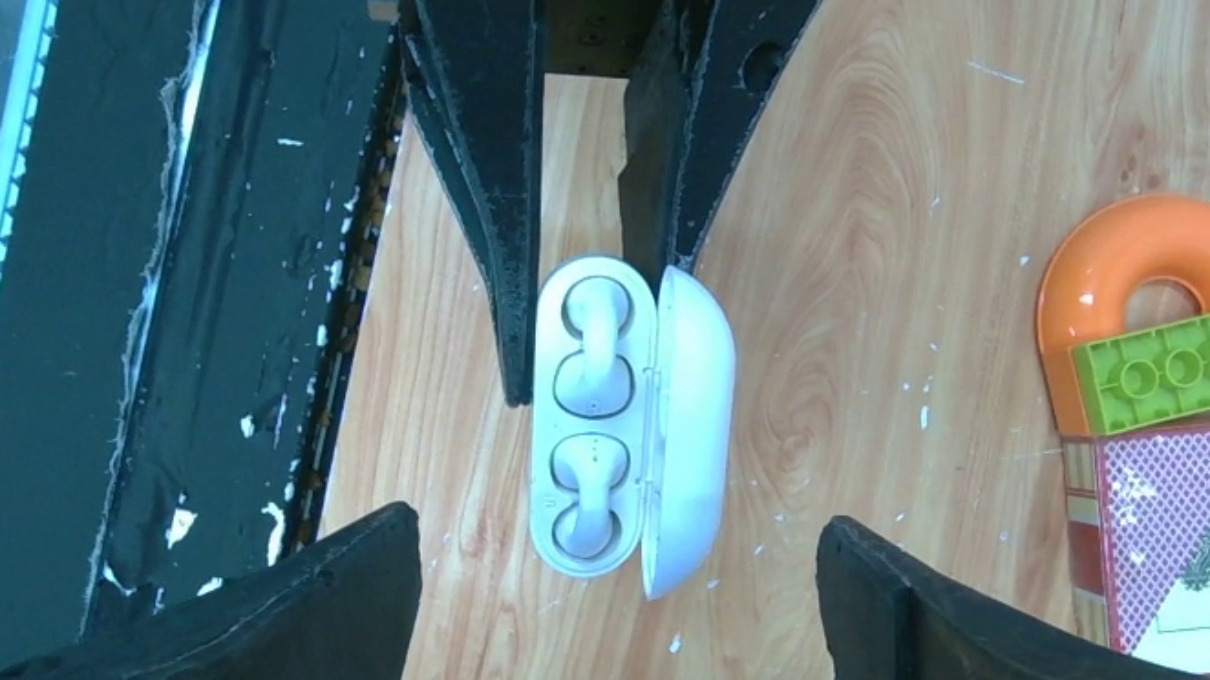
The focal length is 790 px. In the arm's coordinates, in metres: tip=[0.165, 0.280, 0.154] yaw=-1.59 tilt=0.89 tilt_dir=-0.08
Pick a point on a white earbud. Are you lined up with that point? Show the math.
White earbud: pixel (589, 461)
Where the gripper would land if lowered vertically: (615, 524)
Error right in the image ≈ -0.005 m
Error up in the image ≈ 0.012 m
Image right, in the arm's axes = (cos(yaw), sin(yaw)) = (cos(-1.59), sin(-1.59)) = (-0.019, -1.000)
Image up, in the arm's axes = (-sin(yaw), cos(yaw)) = (1.000, -0.019)
Move = error right · image right + error up · image up = -0.005 · (-0.019, -1.000) + 0.012 · (1.000, -0.019) = (0.012, 0.005) m
New position = tip + move = (0.165, 0.280) + (0.012, 0.005) = (0.177, 0.285) m
Length of the move = √(0.012² + 0.005²) = 0.013 m
Lined up (within 0.02 m)? 0.013 < 0.02, so yes
